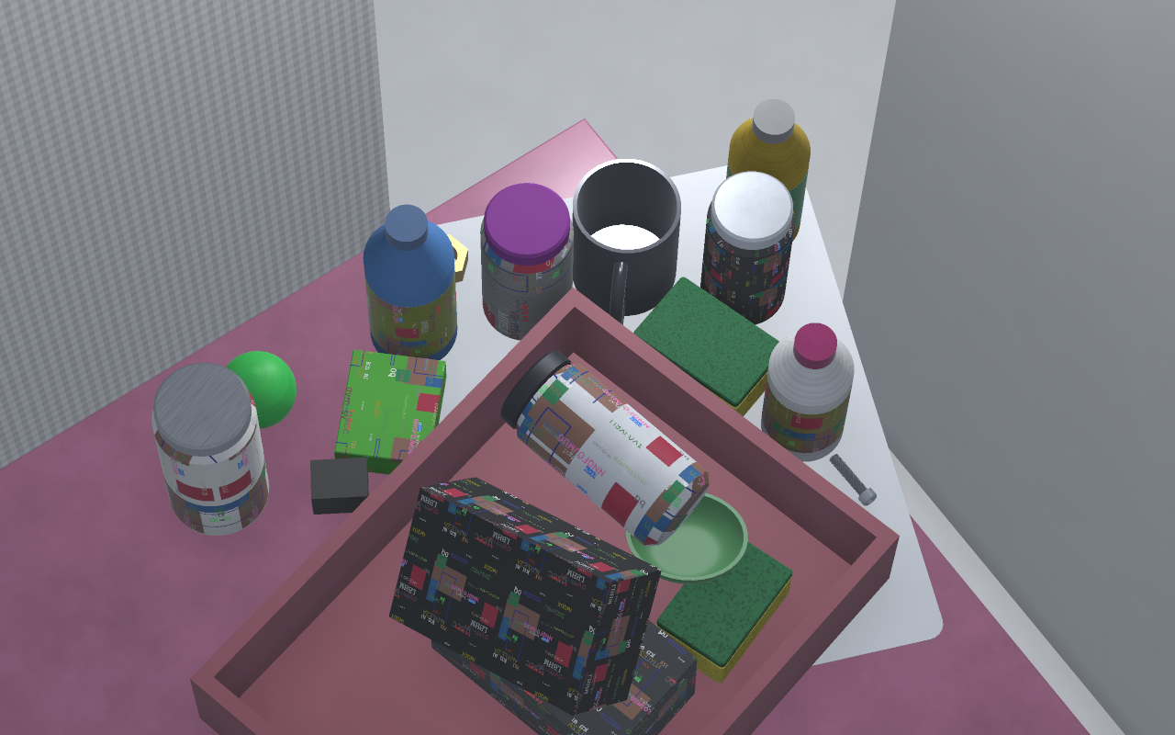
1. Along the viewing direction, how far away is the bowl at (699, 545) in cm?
232 cm
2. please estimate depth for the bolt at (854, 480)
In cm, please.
238 cm
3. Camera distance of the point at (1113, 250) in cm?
264 cm
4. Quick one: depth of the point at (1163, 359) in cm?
267 cm
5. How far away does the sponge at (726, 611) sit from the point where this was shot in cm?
230 cm
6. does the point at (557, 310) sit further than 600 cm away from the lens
no
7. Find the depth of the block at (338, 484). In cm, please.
235 cm
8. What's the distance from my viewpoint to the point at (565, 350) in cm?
241 cm
